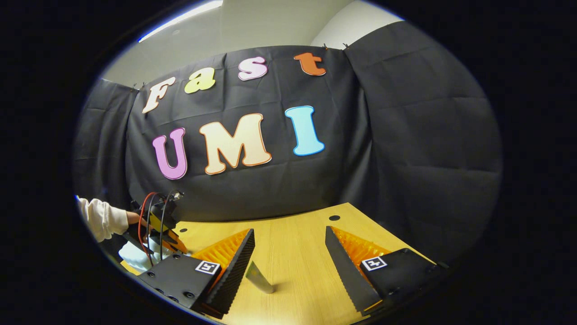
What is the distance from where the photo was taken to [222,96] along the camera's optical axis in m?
0.682

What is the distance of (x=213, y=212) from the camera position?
2.392 ft

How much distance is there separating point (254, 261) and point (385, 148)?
91.1cm

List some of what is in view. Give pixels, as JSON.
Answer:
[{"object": "white suitcase", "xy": [133, 255]}, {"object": "light sleeve", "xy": [101, 219]}]

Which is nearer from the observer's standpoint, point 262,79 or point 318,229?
point 318,229

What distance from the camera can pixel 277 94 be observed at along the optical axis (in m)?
0.722

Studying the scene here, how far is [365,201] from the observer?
31.68 inches

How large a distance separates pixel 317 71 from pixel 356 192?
933 mm

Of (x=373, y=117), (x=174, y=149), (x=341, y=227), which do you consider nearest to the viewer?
(x=341, y=227)

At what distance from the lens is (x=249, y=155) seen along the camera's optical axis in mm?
715

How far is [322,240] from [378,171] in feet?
1.943

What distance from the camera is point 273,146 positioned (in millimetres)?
727

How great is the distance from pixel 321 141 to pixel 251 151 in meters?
0.377

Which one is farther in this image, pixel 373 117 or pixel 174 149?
pixel 373 117

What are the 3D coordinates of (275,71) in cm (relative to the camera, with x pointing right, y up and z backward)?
(-8.1, 68.4, -71.0)

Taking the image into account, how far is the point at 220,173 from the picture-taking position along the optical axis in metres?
0.703

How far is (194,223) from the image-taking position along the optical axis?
73.7 cm

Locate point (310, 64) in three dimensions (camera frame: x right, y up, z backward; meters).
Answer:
(0.153, 0.807, -0.737)
